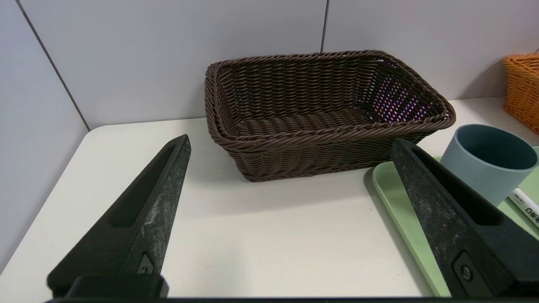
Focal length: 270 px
### Which way should a virtual pan shift the view, right or left, so that the blue-grey cup drifts toward the centre?
right

### If this photo were placed immediately to the left of another photo, would the blue-grey cup be closer to the join than to this photo's outer edge?
yes

